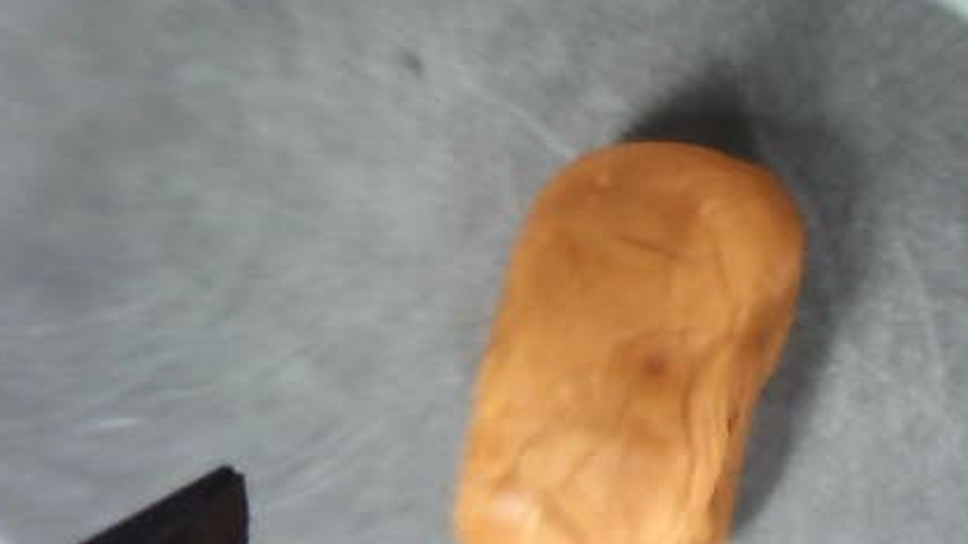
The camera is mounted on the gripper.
Is the potato at (631, 394) beyond where the jaws end up after a 2 centimeters advance along their pointing direction?
A) Yes
B) No
=> A)
